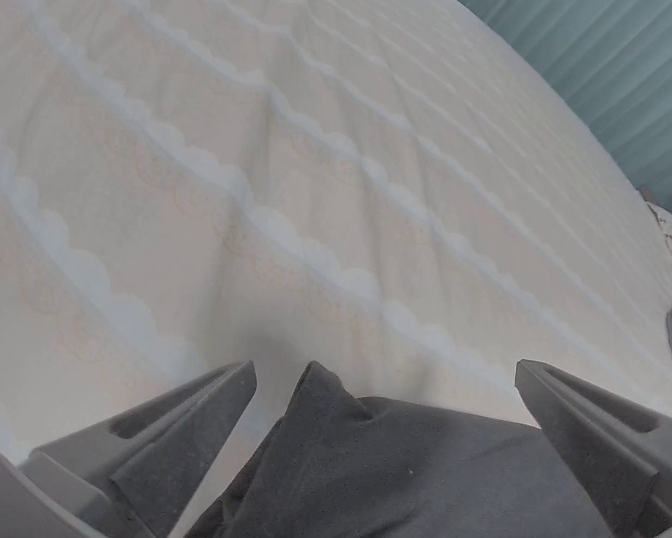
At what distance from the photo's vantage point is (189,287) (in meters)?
0.120

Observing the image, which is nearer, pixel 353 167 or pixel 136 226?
pixel 136 226

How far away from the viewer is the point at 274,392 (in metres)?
0.120

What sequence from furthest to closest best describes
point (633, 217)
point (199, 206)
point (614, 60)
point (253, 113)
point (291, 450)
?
1. point (614, 60)
2. point (633, 217)
3. point (253, 113)
4. point (199, 206)
5. point (291, 450)

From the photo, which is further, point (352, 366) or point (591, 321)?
point (591, 321)

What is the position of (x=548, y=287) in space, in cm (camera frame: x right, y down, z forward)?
(19.9, 2.3, 22.3)

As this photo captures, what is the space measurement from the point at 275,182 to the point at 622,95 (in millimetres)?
1667

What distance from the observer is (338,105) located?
199 mm

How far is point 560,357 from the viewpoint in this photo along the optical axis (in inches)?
7.72

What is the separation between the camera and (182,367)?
10.9 centimetres

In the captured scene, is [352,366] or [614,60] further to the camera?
[614,60]

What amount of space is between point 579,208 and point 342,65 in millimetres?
411

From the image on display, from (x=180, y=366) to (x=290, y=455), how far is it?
2.18 inches

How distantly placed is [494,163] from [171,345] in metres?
0.317

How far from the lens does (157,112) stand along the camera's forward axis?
0.141 m

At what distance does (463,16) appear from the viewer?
1.911ft

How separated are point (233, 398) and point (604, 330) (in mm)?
380

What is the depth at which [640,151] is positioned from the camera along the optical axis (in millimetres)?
879

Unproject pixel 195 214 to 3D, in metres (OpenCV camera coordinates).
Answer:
(-0.068, -0.025, 0.131)

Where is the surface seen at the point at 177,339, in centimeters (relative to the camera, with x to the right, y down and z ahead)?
(-6.5, 3.0, 11.1)

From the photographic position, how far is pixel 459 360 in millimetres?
160

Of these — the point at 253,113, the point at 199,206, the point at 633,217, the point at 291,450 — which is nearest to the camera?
the point at 291,450

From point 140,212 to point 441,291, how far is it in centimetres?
17.2
